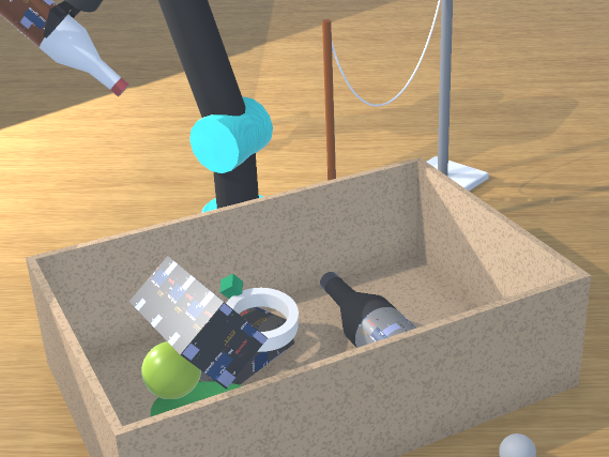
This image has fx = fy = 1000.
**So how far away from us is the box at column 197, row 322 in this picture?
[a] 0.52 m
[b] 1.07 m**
[b]

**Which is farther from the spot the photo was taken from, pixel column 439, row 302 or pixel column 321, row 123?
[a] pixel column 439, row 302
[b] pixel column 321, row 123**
[b]

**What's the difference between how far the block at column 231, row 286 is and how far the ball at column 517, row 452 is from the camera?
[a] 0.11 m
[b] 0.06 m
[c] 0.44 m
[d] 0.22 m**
[d]

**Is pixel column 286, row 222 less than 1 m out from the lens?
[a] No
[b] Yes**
[a]

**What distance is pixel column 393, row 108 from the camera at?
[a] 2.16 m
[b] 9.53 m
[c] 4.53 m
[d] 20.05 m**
[a]

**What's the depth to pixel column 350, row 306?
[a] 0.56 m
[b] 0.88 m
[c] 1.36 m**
[c]

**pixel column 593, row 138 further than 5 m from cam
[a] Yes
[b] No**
[b]

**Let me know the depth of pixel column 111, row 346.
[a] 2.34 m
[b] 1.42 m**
[b]

